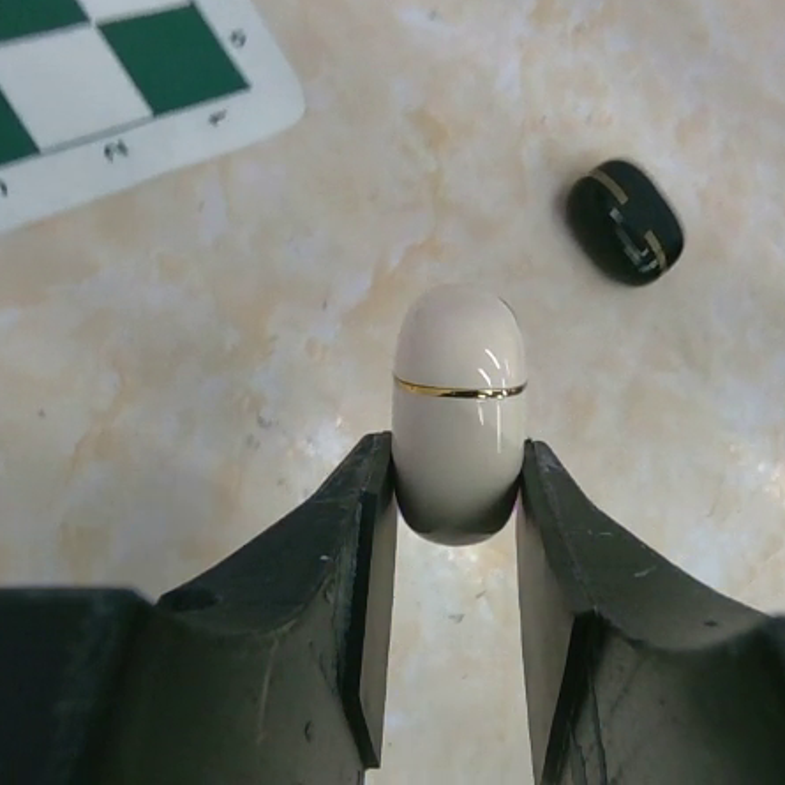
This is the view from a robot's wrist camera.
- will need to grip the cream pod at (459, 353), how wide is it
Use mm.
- Just about 21 millimeters.
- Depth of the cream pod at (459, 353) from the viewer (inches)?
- 4.7 inches, roughly.
